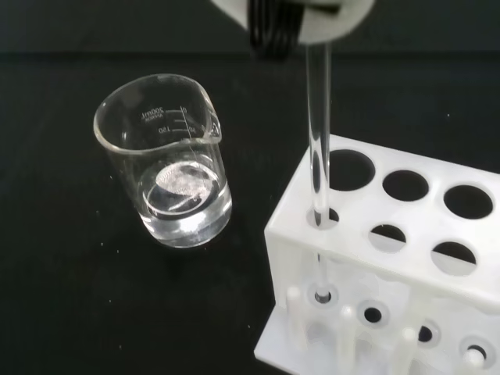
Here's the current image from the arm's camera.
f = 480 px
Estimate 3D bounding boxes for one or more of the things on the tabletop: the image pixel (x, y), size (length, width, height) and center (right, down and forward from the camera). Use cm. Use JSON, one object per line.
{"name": "clear glass beaker", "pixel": [161, 133], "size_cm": [6.6, 6.5, 10.0], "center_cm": [-5.0, -1.3, 31.1]}

